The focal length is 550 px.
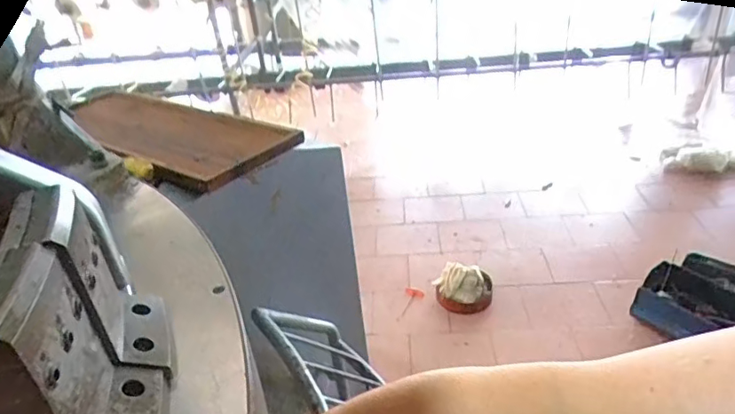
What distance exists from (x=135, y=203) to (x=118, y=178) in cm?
4.7

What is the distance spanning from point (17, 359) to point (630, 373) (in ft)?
1.01

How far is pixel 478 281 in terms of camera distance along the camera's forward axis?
2215 millimetres

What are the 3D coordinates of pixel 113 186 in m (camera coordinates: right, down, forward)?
(-0.309, -0.025, 0.664)

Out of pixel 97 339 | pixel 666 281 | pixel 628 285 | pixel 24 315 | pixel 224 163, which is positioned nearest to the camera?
pixel 24 315

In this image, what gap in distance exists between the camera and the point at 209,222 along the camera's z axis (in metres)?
0.78

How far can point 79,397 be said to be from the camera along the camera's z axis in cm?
31.8

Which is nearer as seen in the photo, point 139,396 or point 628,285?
point 139,396

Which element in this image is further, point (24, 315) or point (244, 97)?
point (244, 97)

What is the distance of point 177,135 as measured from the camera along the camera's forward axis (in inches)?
32.75

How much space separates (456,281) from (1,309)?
6.576 ft

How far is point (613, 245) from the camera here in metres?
2.48

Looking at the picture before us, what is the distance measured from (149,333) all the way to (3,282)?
14.7 centimetres

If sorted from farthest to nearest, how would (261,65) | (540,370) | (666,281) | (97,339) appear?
(261,65), (666,281), (97,339), (540,370)

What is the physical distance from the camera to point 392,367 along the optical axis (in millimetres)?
1848

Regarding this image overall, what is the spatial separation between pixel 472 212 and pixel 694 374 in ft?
8.56

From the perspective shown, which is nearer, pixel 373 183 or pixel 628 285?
pixel 628 285

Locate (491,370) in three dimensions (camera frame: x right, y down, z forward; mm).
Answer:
(72, 94, 317)

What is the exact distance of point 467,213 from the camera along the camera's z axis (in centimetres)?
284.8

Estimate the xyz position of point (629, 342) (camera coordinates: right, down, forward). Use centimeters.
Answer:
(102.1, 52.7, 212.9)

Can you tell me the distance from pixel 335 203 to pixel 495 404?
0.65 m

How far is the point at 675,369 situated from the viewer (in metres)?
0.27

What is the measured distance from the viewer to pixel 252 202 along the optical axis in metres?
0.79
